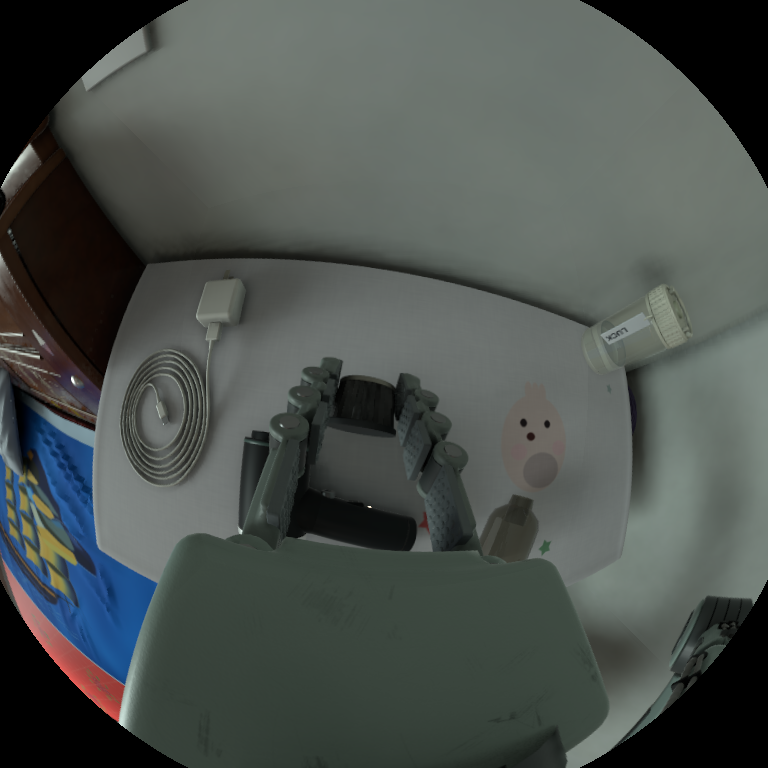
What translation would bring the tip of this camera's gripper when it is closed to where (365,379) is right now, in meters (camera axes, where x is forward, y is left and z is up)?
(-0.003, 0.001, 0.009)

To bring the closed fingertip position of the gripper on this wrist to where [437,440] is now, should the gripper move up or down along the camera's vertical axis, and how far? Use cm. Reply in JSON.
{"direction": "down", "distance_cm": 1.7}

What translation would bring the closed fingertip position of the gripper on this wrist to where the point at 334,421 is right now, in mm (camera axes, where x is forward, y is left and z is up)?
(-10, 18, -14)

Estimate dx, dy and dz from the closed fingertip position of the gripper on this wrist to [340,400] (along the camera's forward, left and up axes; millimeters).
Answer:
(-1, 16, -3)

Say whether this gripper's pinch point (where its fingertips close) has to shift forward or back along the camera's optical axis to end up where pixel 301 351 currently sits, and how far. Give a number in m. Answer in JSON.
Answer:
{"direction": "forward", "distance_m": 0.097}

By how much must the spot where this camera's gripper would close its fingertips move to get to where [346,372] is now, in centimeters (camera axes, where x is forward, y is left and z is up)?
(9.9, 2.7, 1.8)

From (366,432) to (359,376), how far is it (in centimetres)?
3.5

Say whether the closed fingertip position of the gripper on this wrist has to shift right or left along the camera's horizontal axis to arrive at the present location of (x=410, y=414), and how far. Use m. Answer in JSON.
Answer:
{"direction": "right", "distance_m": 0.022}

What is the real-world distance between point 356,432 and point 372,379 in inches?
1.63

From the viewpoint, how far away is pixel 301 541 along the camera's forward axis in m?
0.043

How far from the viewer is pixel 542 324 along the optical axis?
31.0 centimetres

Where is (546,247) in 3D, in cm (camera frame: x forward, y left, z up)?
(23.0, -18.7, 15.7)

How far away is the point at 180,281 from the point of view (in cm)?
24.1

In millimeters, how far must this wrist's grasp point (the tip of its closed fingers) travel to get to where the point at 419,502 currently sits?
140

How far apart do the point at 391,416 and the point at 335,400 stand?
0.034 metres

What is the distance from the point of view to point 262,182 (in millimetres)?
179

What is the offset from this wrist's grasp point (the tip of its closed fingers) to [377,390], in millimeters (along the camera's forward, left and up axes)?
(-1, -6, 3)

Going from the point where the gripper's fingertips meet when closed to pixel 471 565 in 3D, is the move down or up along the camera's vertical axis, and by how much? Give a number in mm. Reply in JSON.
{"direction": "down", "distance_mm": 31}

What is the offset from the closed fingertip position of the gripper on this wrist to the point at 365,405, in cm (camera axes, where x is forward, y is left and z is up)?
(-0.7, 0.1, -0.5)

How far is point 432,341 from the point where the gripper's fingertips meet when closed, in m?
0.147
